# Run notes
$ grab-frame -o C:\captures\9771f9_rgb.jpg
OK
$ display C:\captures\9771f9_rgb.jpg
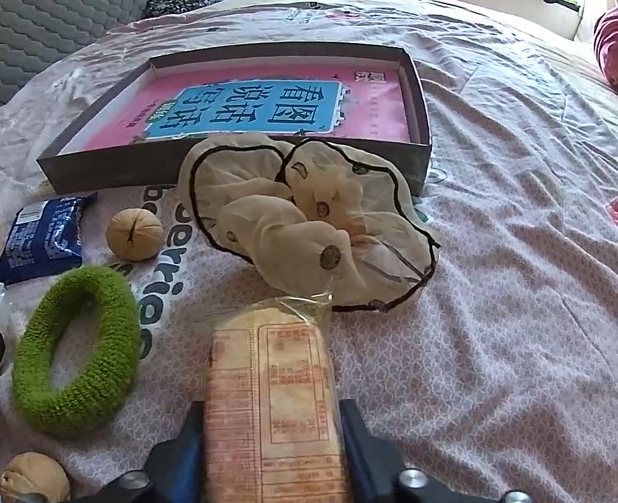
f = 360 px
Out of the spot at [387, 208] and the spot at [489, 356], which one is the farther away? spot at [387, 208]
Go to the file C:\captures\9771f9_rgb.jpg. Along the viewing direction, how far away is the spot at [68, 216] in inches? 8.0
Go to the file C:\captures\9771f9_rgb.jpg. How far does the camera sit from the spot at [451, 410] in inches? 4.6
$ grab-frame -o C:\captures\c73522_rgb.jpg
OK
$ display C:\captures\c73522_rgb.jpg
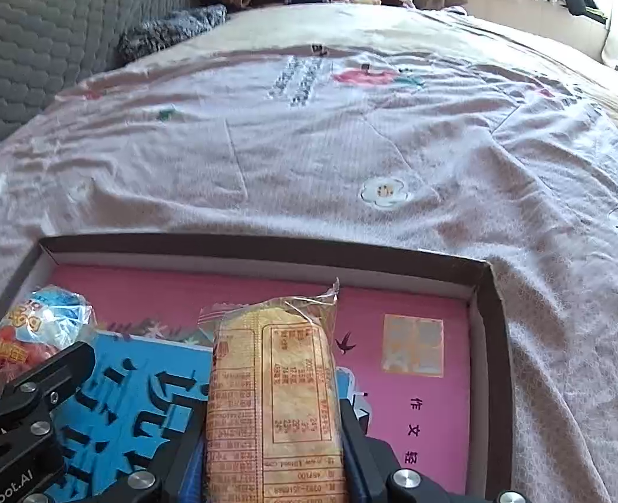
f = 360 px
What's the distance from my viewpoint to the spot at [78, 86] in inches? 22.2
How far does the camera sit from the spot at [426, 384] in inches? 6.3
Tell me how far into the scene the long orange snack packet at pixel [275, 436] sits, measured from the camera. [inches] 3.4
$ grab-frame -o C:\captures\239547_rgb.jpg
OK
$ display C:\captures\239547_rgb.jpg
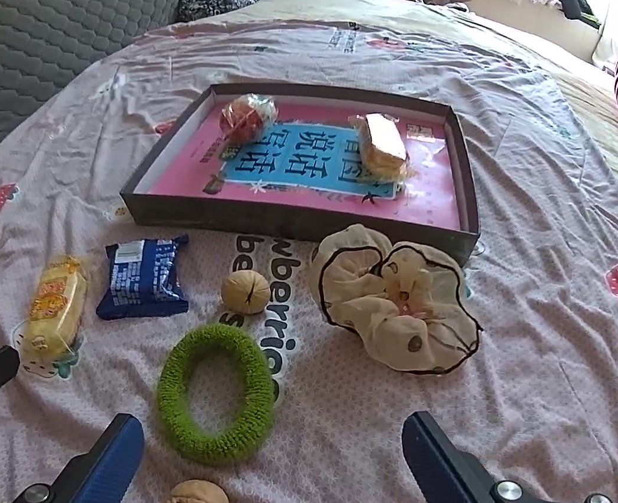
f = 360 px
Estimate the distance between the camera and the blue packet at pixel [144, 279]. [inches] 9.6
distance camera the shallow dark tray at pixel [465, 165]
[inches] 12.7
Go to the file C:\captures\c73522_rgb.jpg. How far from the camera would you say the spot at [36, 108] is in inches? 24.0
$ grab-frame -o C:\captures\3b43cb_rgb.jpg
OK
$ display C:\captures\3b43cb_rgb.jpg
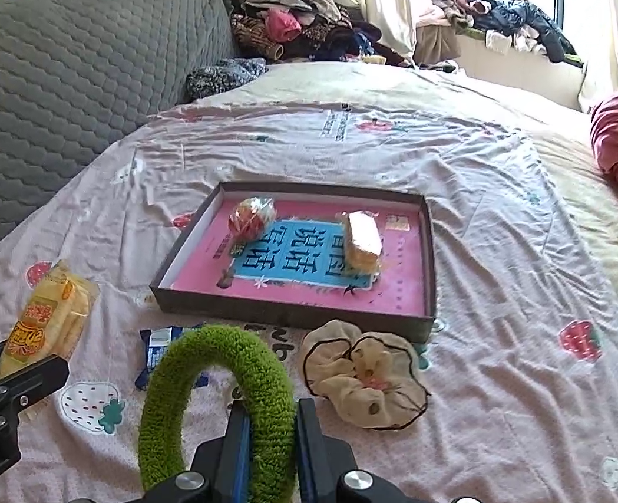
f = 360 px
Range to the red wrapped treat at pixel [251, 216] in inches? 17.2
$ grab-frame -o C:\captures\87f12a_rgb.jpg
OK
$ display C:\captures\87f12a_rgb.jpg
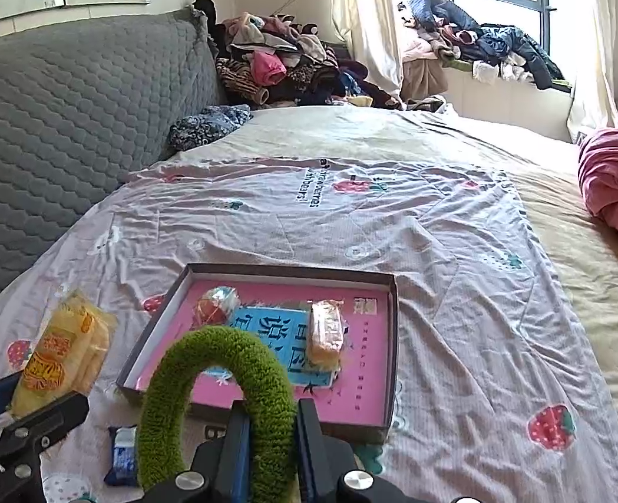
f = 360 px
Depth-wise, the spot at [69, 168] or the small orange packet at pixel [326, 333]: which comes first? small orange packet at pixel [326, 333]
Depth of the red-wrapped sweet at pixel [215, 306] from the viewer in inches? 16.7
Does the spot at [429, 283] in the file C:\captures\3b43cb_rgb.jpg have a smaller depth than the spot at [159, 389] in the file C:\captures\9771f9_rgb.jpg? Nope.
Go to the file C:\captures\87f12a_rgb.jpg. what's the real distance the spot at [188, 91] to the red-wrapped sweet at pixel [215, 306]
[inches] 49.5
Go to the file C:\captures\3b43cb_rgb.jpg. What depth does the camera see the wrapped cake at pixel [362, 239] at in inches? 16.5
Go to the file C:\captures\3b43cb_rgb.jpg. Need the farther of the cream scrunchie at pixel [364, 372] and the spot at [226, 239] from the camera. spot at [226, 239]
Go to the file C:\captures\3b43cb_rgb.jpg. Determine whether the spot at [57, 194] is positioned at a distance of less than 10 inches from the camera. Nope.
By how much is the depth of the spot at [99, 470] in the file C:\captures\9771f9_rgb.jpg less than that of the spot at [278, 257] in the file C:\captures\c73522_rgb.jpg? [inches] 4.0
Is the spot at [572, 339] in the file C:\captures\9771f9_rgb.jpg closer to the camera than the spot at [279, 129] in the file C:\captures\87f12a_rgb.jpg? Yep.
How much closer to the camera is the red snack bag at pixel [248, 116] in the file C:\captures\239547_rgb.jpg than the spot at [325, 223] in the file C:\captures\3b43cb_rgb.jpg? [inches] 5.9
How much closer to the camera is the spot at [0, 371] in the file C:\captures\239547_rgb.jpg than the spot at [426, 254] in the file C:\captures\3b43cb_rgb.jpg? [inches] 11.8
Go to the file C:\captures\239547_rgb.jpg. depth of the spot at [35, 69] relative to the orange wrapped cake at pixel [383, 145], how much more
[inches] 9.1
